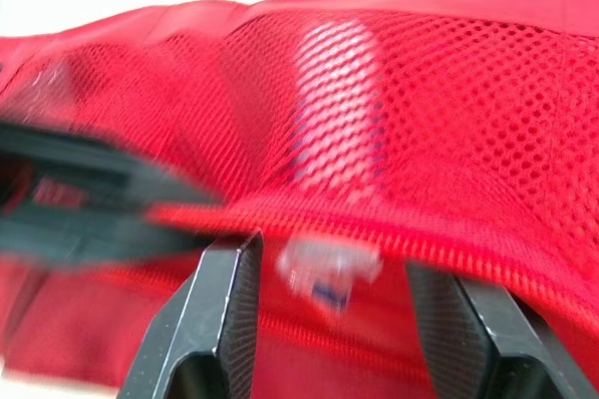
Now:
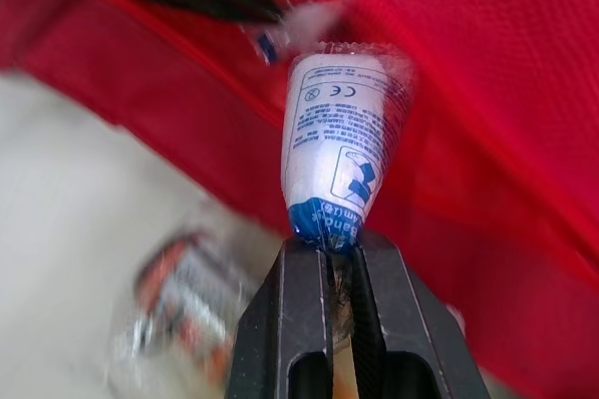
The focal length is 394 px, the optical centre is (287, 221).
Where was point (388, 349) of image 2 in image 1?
on the gripper
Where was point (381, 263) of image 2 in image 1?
on the gripper
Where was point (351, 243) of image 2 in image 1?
on the gripper
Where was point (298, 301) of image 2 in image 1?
on the gripper
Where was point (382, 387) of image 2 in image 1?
on the gripper
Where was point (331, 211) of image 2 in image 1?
out of view
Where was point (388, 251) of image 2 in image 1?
on the gripper
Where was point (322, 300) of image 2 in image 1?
on the gripper
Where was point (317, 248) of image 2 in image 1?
on the gripper
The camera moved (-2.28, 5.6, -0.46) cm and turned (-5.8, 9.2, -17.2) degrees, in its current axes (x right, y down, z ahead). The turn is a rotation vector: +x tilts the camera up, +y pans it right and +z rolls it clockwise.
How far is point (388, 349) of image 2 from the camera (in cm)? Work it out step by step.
Match in image 1: it moves with the camera, so can't triangulate
Estimated depth ≈ 5.8 cm
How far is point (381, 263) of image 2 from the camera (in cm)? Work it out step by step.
Match in image 1: it moves with the camera, so can't triangulate
Estimated depth ≈ 7.5 cm
